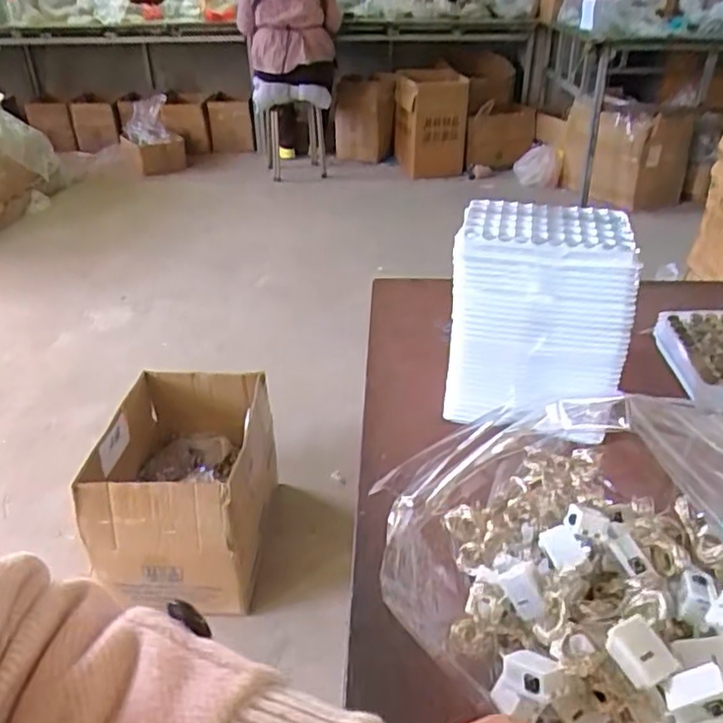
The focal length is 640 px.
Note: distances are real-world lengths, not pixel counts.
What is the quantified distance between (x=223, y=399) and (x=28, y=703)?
1134 mm

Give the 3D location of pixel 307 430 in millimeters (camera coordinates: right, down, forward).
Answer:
(-142, 181, 1675)

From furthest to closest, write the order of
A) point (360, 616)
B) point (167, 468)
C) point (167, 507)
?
point (167, 468), point (167, 507), point (360, 616)

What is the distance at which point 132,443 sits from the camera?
1.436 metres

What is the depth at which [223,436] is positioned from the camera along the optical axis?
4.594ft

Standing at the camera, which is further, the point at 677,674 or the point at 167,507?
the point at 167,507

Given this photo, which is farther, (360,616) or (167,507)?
(167,507)

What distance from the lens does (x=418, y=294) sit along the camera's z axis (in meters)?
0.646

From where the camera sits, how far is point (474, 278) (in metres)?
0.476

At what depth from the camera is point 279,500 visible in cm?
154.4

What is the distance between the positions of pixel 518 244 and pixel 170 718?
1.179 ft

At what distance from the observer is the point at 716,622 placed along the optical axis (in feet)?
0.987

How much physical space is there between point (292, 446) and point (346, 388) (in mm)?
216

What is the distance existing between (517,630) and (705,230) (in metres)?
1.355

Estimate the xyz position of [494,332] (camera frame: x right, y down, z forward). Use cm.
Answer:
(10.2, -2.2, 49.5)

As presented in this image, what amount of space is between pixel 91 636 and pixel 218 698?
6.9 cm

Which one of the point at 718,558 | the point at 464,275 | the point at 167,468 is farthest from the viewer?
the point at 167,468

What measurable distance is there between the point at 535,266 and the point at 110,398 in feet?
5.156

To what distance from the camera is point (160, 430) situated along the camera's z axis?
4.653ft

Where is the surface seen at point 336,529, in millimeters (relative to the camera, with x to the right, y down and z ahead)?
(-54, 372, 1419)

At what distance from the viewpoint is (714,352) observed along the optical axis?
573 mm

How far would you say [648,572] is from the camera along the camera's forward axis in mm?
341

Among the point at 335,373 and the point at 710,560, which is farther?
the point at 335,373
